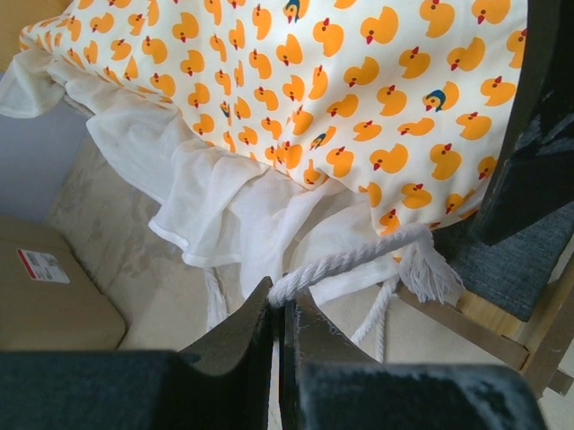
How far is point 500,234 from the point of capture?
15.0 cm

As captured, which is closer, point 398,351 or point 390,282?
point 390,282

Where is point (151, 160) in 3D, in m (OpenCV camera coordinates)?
(-0.108, -0.043, 0.311)

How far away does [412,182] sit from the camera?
17.4cm

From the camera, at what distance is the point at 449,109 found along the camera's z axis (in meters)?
0.18

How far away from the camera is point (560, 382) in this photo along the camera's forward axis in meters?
0.16

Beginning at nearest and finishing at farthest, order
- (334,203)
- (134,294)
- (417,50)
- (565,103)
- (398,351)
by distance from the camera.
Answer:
(565,103) < (417,50) < (334,203) < (398,351) < (134,294)

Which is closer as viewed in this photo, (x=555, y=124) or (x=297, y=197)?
(x=555, y=124)

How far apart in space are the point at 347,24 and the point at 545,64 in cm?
9.8

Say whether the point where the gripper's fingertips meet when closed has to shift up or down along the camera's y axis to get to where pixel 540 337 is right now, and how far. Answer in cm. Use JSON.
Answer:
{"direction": "down", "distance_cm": 2.6}

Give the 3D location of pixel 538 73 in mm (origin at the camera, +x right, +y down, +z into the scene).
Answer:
(70, -39, 103)

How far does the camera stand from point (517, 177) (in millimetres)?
127

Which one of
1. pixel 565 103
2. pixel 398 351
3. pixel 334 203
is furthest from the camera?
pixel 398 351

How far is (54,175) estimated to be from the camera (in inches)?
20.75

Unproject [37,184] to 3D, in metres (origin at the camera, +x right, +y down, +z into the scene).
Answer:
(-0.327, -0.041, 0.517)

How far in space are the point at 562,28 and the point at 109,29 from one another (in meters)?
0.27

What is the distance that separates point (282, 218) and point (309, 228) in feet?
0.06

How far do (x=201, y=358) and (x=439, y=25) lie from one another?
168 millimetres

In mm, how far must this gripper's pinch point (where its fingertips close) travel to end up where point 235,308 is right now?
222

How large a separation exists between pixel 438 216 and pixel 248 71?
13.2 centimetres

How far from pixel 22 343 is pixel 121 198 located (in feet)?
0.64

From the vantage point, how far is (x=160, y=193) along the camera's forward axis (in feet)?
1.04

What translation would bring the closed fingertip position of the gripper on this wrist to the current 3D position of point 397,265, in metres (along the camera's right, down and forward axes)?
(0.055, -0.001, 0.039)

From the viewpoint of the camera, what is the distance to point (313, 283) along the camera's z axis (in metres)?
0.11

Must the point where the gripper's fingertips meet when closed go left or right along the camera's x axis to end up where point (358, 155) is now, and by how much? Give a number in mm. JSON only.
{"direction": "right", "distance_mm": 35}

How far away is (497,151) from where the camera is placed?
0.17m

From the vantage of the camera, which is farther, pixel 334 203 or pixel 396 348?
pixel 396 348
